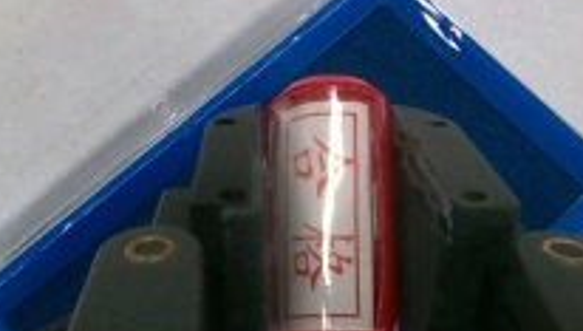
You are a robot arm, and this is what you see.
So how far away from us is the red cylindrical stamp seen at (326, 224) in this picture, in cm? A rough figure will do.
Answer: Around 10 cm.
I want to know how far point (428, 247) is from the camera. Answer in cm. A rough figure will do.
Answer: Around 9 cm.
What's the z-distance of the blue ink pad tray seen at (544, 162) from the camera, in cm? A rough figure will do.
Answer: Around 14 cm.
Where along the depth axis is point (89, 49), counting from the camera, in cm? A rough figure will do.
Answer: Around 17 cm.
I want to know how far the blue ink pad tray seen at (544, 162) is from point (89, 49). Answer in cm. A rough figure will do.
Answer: Around 12 cm.
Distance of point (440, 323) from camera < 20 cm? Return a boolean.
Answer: True
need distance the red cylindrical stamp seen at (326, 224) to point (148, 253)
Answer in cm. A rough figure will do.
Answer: Around 3 cm.
